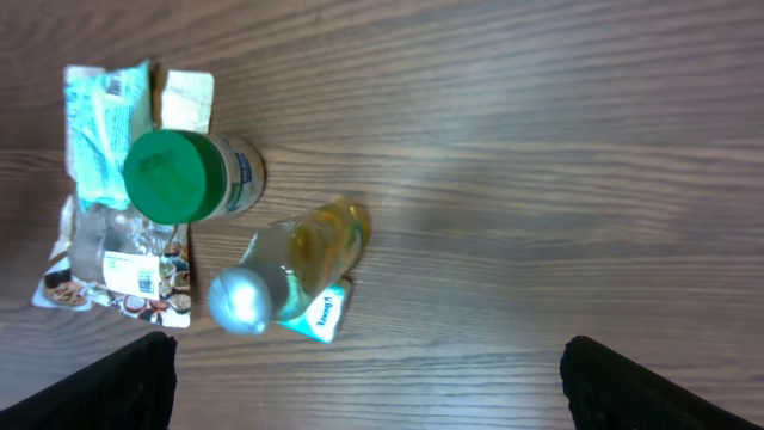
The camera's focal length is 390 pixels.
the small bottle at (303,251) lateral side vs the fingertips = left
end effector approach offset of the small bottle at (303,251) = 10.5 cm
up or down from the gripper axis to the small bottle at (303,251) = down
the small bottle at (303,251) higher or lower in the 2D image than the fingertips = higher
